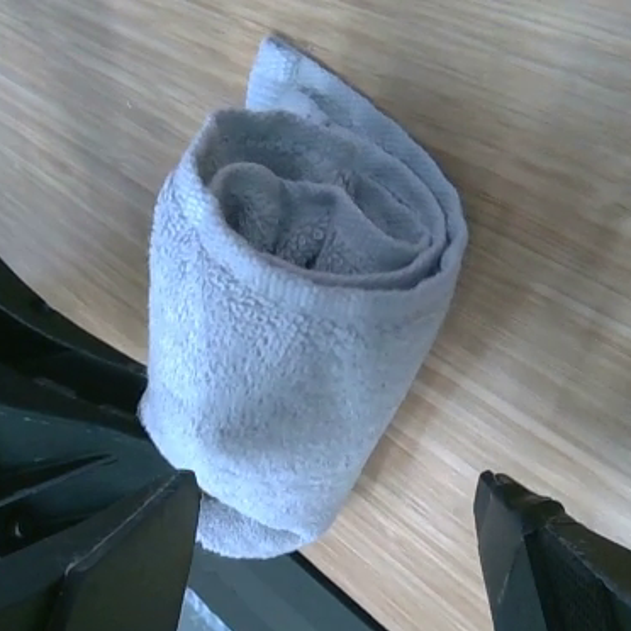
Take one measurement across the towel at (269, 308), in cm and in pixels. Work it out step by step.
Actual size ≈ 6.5 cm
Edges: (151, 241), (408, 387)
Size in pixels = sqrt((408 - 151)^2 + (387 - 241)^2) = 296 px
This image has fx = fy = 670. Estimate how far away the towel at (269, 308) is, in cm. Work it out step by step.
Depth = focal length * actual size / size in pixels = 670 * 6.5 / 296 = 14.7 cm
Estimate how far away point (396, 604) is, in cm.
24.8
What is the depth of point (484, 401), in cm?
17.4
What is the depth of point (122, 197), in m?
0.256
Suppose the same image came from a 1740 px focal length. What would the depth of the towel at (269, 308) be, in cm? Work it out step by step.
Depth = focal length * actual size / size in pixels = 1740 * 6.5 / 296 = 38.2 cm
